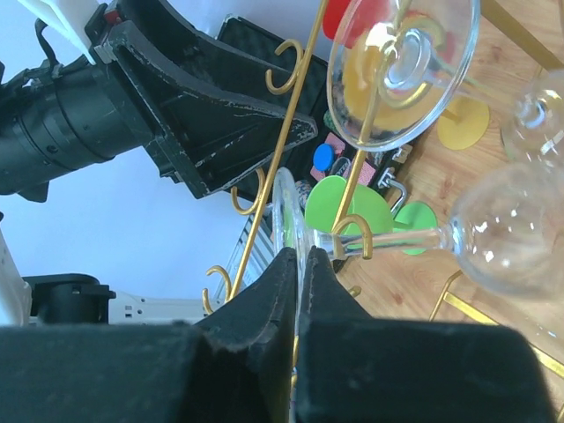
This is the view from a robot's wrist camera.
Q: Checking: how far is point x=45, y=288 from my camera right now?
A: approx. 459 mm
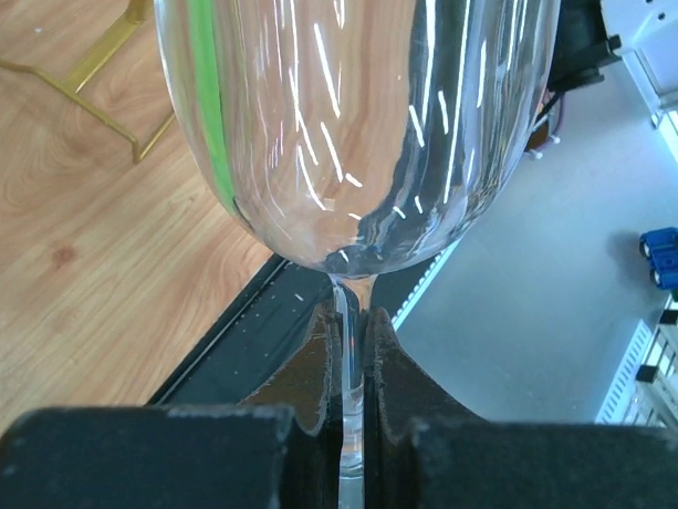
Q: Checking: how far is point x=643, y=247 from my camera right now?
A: approx. 705 mm
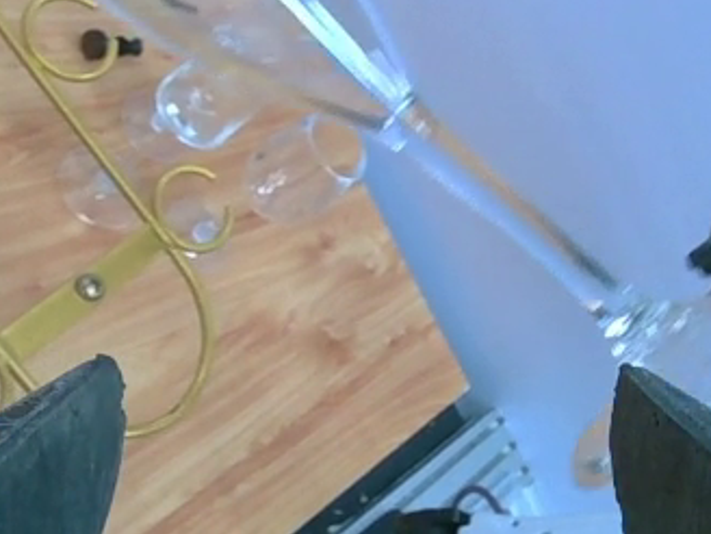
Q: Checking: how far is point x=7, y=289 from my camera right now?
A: approx. 665 mm
